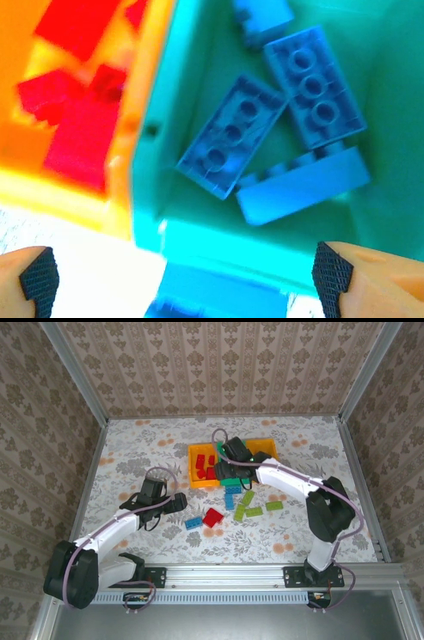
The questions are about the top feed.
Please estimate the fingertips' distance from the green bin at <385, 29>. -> Roughly 18.0 centimeters
